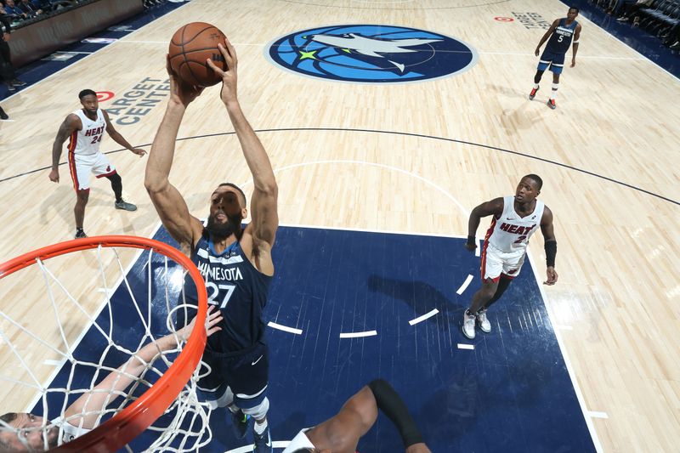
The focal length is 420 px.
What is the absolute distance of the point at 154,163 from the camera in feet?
6.82

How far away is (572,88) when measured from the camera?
9.44m

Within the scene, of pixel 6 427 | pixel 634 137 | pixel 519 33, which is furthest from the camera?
pixel 519 33

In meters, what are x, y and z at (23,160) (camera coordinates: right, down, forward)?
(-4.95, -1.04, 6.60)

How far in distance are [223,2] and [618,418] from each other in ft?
56.2

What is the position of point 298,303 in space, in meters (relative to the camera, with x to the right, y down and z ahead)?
(-0.42, 0.79, 4.29)

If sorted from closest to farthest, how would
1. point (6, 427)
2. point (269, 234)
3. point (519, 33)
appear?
point (6, 427) → point (269, 234) → point (519, 33)

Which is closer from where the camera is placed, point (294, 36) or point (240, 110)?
point (240, 110)

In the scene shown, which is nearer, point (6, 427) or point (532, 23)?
point (6, 427)

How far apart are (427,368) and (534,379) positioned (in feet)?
3.02

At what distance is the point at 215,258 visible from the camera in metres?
2.36

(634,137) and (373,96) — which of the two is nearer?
(634,137)

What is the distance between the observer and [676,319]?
429cm

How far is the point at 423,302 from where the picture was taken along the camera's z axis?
4367 mm

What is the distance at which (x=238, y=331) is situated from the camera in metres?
2.51

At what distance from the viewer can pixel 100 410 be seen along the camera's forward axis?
2.10 meters

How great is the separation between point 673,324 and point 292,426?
3873mm

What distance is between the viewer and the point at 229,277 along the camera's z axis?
7.70 feet

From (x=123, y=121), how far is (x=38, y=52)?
16.3ft

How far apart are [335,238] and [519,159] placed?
3.64m

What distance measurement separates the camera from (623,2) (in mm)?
14633

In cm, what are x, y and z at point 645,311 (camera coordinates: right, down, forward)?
(315, 88, 436)

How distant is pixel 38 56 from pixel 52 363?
32.4ft
